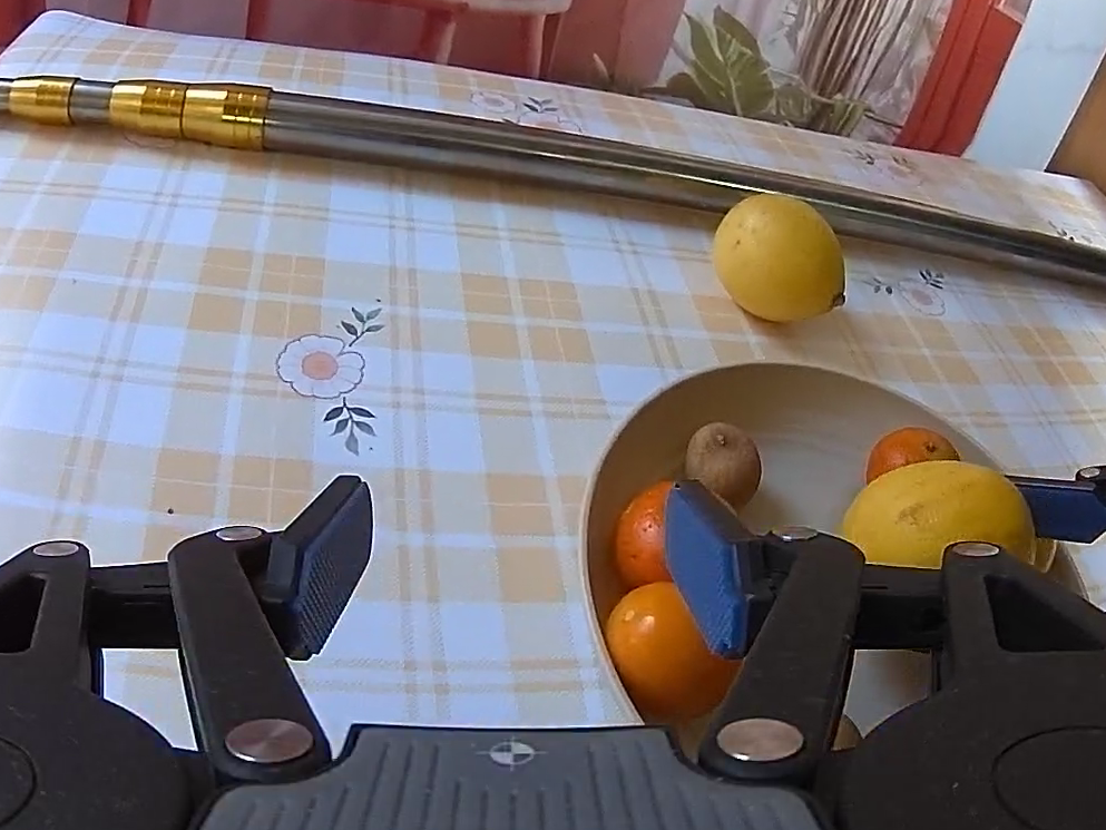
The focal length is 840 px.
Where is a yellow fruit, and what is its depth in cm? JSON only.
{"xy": [780, 261], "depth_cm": 34.3}
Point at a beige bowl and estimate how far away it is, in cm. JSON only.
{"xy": [816, 421], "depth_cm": 30.3}
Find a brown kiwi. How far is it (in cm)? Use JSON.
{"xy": [724, 457], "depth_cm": 26.2}
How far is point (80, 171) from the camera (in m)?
0.345
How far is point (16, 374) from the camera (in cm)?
25.1
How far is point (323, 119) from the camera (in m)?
0.380
